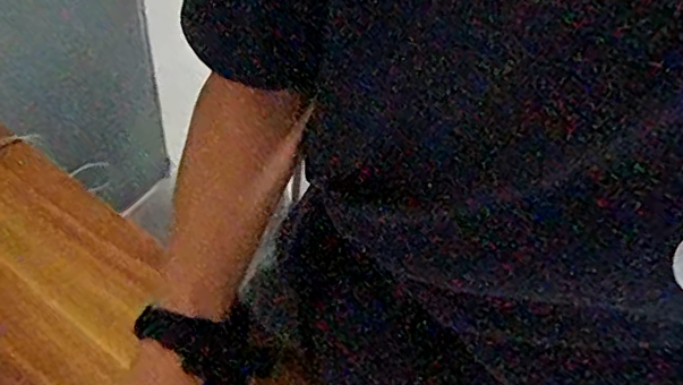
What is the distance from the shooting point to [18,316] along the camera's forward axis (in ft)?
2.298

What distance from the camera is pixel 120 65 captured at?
1.222m

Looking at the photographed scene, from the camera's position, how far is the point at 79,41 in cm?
109.0

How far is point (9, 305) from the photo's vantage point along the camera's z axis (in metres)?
0.706

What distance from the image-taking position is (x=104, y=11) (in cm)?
111.6

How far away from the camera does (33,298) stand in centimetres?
71.2

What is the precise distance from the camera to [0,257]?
2.408 feet

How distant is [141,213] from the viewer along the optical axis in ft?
3.776

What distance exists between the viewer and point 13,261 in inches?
28.82
